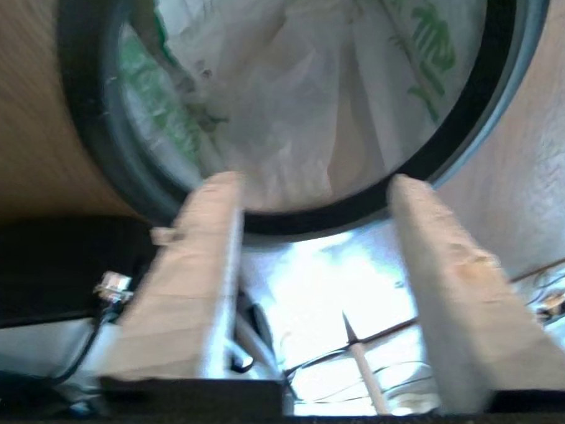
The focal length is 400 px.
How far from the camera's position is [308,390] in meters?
1.179

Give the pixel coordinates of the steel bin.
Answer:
[96,136]

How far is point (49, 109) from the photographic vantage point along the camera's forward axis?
480 mm

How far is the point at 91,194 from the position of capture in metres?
0.574

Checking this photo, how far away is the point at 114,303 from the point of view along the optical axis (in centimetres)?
40.2

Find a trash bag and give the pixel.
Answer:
[314, 92]

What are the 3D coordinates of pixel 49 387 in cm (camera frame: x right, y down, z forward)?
(-24.9, 18.7, 42.3)

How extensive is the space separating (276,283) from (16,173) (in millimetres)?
499

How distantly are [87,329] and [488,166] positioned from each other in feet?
2.272

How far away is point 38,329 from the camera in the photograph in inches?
15.02

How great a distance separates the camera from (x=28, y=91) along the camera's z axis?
0.461 m

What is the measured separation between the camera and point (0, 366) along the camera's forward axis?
15.37 inches

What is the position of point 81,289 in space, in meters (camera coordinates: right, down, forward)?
(-0.212, 0.081, 0.419)

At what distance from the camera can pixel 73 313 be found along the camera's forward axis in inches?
15.38

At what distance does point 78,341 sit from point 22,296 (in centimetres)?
7.1
